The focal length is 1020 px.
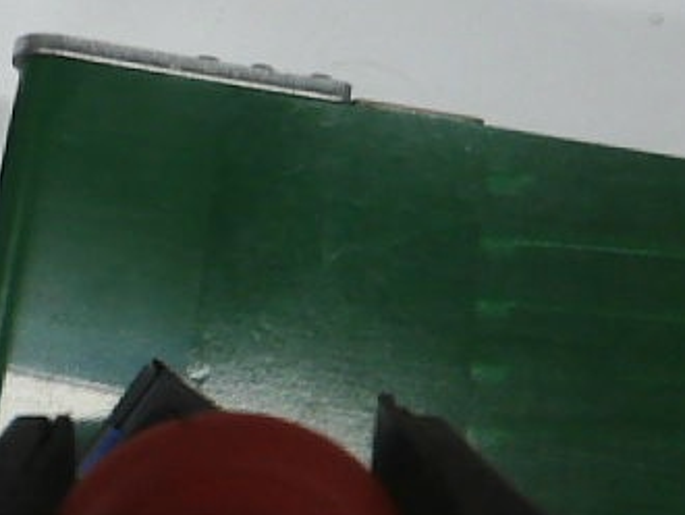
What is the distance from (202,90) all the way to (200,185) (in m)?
0.023

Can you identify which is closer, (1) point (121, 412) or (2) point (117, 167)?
(1) point (121, 412)

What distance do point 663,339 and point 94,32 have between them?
0.606 feet

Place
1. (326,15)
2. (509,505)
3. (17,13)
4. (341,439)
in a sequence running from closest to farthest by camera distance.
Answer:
(509,505)
(341,439)
(17,13)
(326,15)

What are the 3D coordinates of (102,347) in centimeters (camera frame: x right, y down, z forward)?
(-5.4, 2.0, 22.4)

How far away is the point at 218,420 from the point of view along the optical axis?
0.352ft

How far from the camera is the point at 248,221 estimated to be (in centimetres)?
23.6

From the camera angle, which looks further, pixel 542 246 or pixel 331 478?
pixel 542 246

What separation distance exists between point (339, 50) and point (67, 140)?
11.8 centimetres

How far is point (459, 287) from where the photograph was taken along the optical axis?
0.243 metres

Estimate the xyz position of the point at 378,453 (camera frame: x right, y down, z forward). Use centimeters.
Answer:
(0.4, 2.5, 13.0)

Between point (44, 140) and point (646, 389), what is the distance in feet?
0.494

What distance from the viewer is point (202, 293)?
0.231 meters

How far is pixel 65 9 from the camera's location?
30.9 centimetres

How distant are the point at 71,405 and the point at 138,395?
0.067 metres

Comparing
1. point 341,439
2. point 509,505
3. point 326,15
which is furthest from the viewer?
point 326,15

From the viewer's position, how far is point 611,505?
24.0cm

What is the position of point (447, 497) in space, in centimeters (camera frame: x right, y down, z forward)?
(1.0, 2.4, 10.3)

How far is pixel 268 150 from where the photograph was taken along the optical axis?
240 millimetres

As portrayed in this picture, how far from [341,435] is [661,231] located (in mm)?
92

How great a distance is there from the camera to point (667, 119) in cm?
34.1

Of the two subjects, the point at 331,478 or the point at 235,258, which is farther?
the point at 235,258

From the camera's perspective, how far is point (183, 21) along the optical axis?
12.43 inches
